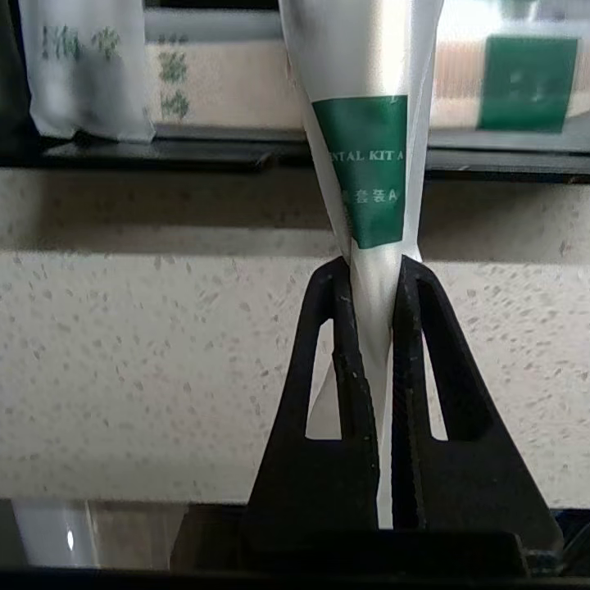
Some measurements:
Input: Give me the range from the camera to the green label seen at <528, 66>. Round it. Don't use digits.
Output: seventeen centimetres
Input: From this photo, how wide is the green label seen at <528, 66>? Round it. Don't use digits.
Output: three centimetres
